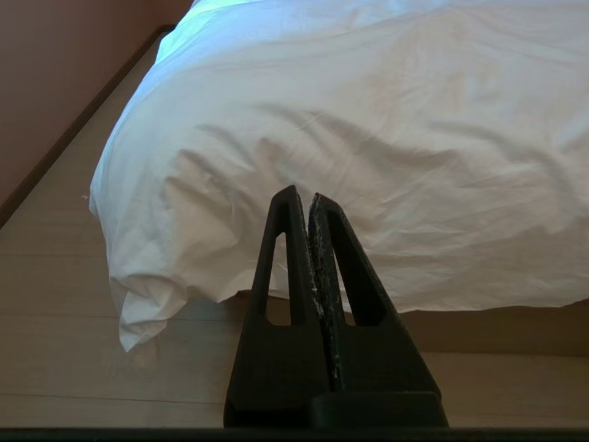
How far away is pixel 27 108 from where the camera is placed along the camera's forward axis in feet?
4.29

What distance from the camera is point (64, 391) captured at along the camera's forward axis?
83.2cm

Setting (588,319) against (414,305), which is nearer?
(414,305)

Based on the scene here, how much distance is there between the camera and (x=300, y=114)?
0.46 m

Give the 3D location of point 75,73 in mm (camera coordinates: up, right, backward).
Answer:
(601, -896, -1582)

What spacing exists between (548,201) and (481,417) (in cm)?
54.6

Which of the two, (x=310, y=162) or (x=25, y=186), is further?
(x=25, y=186)

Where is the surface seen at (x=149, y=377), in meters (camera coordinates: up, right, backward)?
(-0.341, -0.317, -0.850)

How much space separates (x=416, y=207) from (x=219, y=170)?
0.24m

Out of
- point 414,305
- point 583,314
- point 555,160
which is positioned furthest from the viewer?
point 583,314

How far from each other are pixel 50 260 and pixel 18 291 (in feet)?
0.37

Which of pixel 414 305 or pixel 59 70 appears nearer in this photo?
pixel 414 305

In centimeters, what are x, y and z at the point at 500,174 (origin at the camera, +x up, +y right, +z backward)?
(5.2, 23.1, -45.1)

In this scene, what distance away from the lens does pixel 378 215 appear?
1.570ft

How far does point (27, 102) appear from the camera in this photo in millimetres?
1309

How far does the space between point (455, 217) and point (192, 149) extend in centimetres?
31.7

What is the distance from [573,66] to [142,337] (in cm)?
63.0

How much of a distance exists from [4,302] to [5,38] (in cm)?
83.3

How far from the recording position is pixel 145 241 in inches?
19.24

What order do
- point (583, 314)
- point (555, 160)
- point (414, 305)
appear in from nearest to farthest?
point (555, 160), point (414, 305), point (583, 314)

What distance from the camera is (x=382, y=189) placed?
1.549 feet

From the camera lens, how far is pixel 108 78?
1.84 metres

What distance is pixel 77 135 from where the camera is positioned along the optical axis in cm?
157.0
